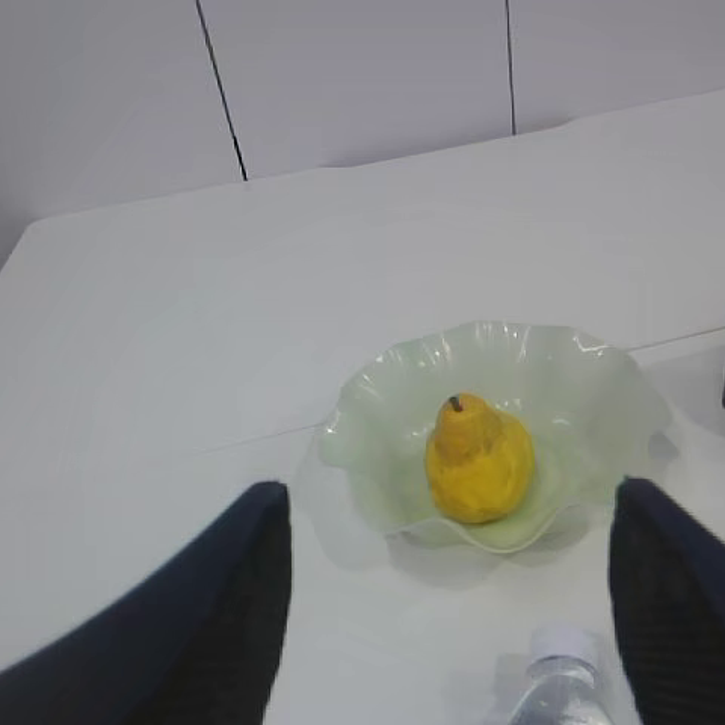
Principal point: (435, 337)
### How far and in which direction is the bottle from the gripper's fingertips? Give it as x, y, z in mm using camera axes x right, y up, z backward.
(52, -124, -202)

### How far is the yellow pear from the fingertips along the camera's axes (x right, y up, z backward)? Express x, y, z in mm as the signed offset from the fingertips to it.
(24, -40, -313)

